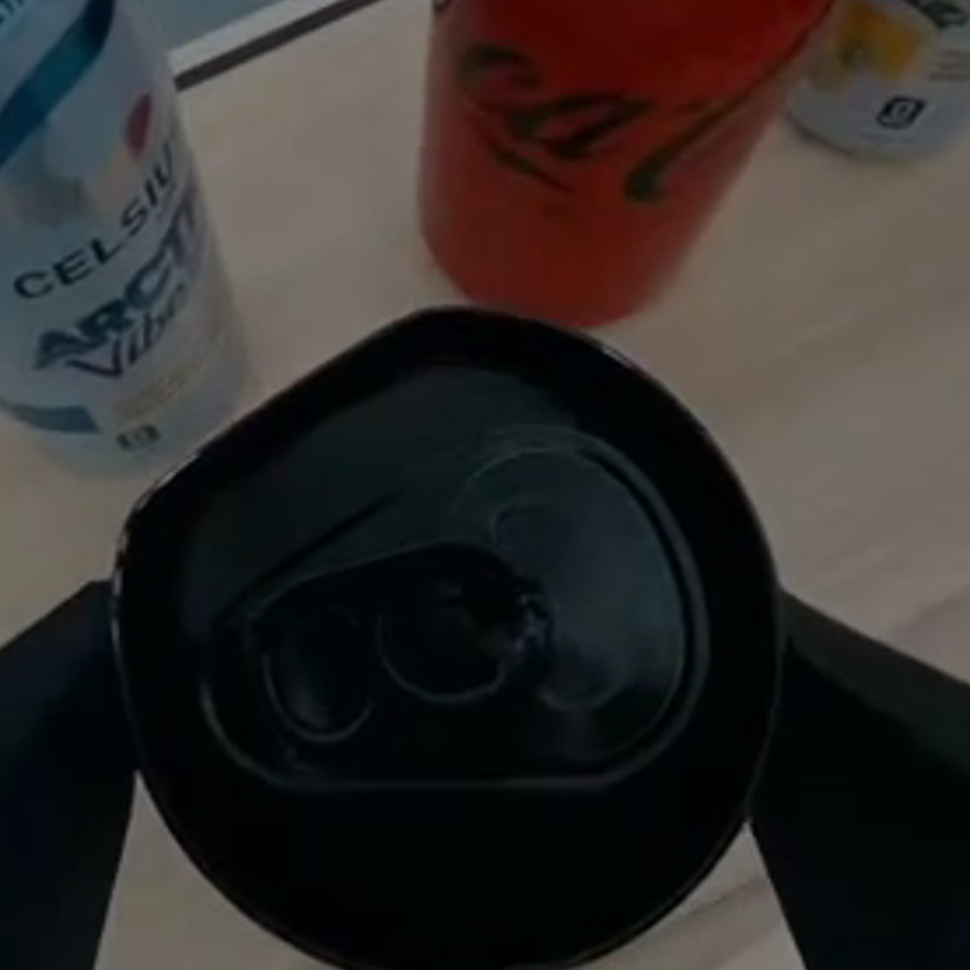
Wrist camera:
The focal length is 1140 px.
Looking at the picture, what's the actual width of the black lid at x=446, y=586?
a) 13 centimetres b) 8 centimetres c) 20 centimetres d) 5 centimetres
d
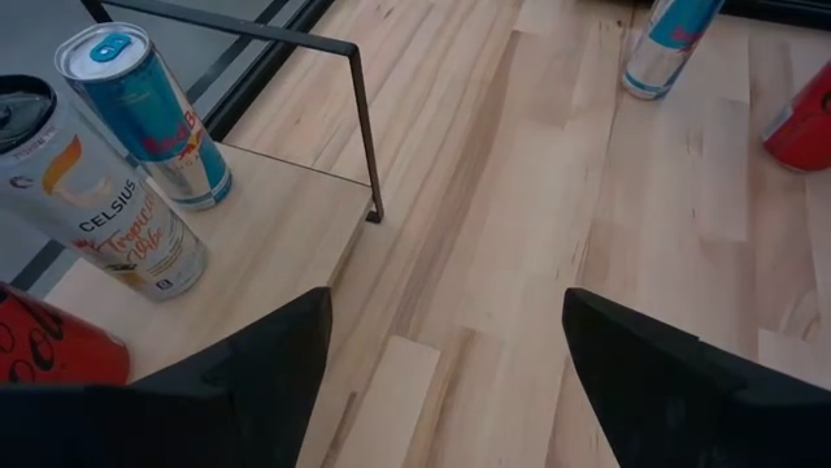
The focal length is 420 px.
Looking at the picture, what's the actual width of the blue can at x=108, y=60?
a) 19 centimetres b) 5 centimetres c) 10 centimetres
b
